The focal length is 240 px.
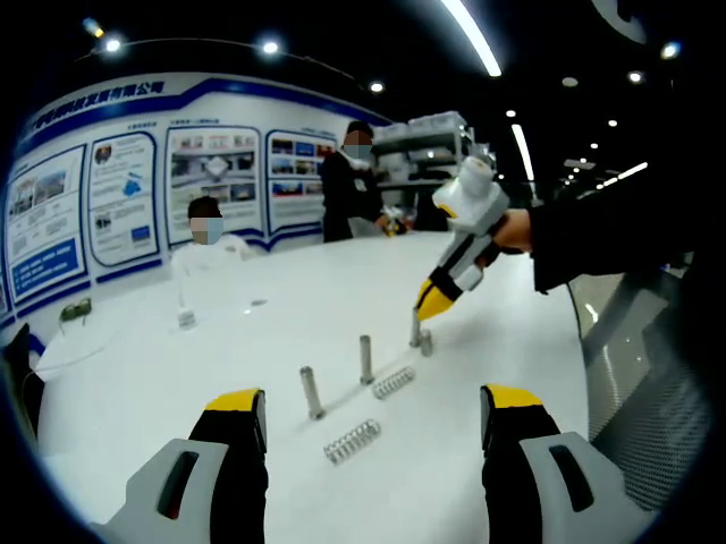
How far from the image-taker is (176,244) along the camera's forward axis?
153.3cm

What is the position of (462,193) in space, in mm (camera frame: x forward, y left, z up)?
(238, -103, 93)

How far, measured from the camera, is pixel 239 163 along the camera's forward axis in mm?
1823

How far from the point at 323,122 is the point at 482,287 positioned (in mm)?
2754

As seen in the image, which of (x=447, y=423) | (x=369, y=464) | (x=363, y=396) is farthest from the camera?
(x=363, y=396)

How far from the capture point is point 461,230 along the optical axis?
0.977 ft

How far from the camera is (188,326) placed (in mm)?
352

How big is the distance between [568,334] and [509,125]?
15.138 feet

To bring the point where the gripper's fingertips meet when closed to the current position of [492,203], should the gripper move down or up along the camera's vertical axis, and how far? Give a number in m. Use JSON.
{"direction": "up", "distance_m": 0.140}

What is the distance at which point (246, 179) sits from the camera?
1925 mm

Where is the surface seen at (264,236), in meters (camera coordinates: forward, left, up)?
(2.223, 1.035, 0.419)

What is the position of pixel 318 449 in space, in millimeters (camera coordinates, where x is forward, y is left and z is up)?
(164, 43, -146)

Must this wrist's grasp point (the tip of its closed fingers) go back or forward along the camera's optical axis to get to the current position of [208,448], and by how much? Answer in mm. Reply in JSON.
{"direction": "back", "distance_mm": 64}

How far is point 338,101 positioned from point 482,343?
323.8 cm

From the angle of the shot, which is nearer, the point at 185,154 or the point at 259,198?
the point at 185,154

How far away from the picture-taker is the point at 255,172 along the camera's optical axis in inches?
77.81

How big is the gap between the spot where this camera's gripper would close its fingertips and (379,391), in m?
0.132

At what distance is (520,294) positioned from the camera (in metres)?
0.482

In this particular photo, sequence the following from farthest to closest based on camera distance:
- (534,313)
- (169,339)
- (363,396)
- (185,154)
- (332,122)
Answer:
(332,122) > (185,154) > (534,313) > (169,339) > (363,396)

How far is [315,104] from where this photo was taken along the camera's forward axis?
88.35 inches

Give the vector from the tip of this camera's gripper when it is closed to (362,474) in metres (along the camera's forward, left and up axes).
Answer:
(0.025, 0.008, -0.093)

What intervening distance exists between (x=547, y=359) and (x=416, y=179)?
2.592 metres

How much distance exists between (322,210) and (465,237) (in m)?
2.586

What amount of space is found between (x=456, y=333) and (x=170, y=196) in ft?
7.172

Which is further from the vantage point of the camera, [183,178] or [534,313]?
[183,178]

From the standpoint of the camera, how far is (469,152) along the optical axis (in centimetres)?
247.9
